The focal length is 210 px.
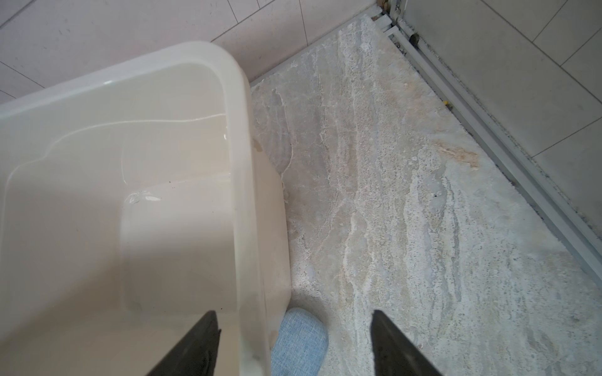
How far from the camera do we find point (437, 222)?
0.824 ft

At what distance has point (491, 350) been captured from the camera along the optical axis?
0.693 feet

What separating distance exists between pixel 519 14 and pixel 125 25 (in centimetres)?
45.4

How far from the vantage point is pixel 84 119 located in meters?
0.174

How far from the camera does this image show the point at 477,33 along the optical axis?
276mm

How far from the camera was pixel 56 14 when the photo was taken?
9.07 inches

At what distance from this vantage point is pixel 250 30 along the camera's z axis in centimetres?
32.6

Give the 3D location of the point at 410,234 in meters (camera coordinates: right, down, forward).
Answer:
(0.144, 0.040, 0.255)

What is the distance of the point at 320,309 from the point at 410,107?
0.920ft

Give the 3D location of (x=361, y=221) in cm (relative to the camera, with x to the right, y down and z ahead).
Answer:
(9.1, 2.8, 27.4)

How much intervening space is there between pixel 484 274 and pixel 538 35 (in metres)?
0.243

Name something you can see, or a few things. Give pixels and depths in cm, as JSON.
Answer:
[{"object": "light blue case", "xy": [300, 338], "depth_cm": 24.3}, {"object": "table", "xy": [407, 195], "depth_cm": 26.7}]

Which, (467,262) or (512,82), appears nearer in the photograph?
(467,262)

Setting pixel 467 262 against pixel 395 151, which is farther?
pixel 395 151

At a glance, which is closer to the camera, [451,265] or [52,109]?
[52,109]

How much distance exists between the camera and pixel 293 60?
0.372 m

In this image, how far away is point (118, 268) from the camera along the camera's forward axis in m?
0.322

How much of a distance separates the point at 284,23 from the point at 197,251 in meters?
0.357
